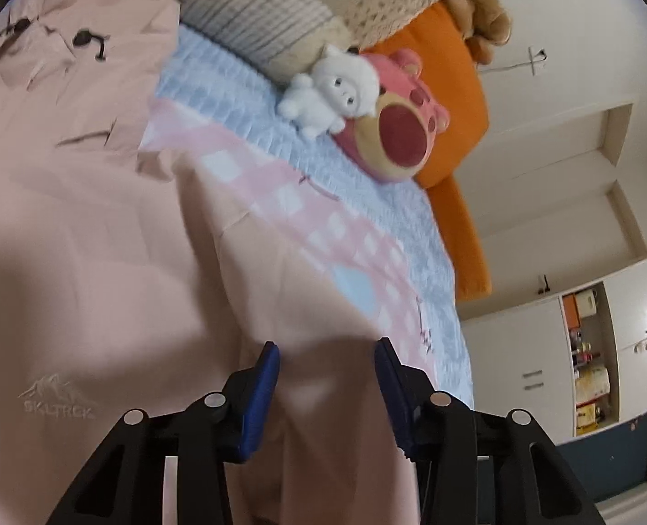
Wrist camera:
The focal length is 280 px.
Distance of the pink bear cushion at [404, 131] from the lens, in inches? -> 20.2
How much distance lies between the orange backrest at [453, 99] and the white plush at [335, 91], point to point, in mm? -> 467
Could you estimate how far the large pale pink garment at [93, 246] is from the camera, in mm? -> 111
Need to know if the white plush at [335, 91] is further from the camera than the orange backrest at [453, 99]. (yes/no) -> no
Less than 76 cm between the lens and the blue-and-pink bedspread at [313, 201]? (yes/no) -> yes
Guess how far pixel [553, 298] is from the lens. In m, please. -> 1.309
